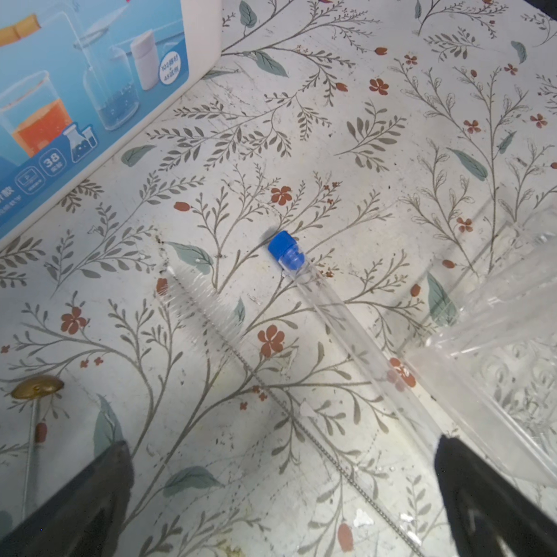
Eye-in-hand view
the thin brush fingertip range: 9.9 centimetres
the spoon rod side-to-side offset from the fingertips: left by 11.7 centimetres
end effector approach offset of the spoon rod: 5.1 centimetres
